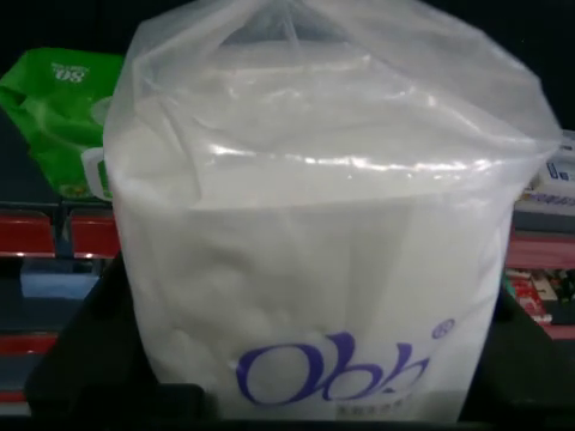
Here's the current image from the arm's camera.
Point (59, 156) lies at roughly 9 inches from the camera.
Point (132, 18) is at a depth of 17 inches.
In this photo, of point (23, 350) and point (68, 127), the more distant one is point (23, 350).
From the viewpoint of this photo, point (28, 242) is 12 inches away.
Point (38, 308) appears at a camera distance of 24 inches.
Seen from the camera, point (558, 213) lies at a depth of 18 inches.
The estimated distance from point (23, 350) to point (558, 213) is 31 inches.
